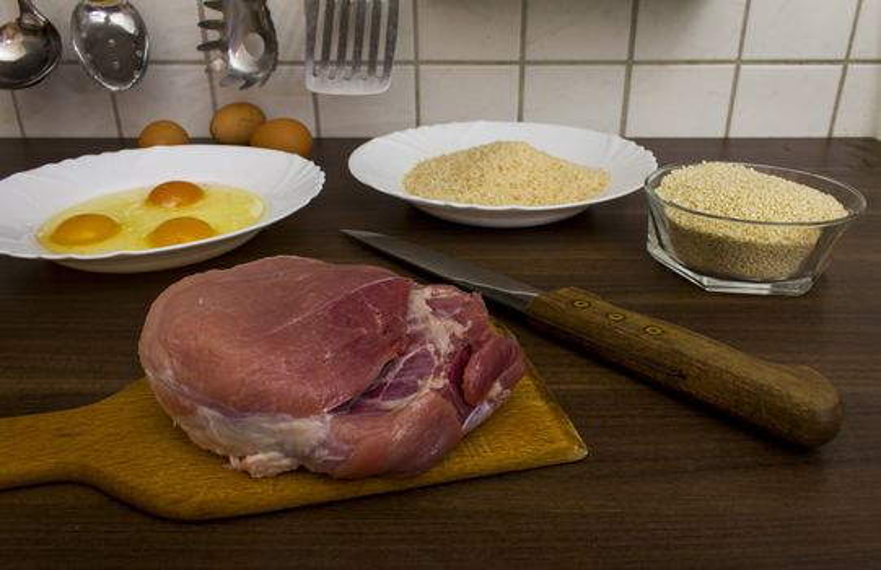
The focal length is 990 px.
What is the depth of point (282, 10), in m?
0.843
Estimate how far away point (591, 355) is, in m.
0.534
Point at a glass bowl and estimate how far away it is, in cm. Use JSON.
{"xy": [748, 240], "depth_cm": 57.3}
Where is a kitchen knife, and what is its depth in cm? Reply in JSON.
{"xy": [650, 347], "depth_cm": 50.3}
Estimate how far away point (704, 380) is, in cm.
48.7
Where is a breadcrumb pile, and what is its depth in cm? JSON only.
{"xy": [505, 176], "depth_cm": 68.9}
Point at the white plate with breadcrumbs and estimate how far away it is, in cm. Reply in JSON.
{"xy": [544, 137], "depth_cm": 78.9}
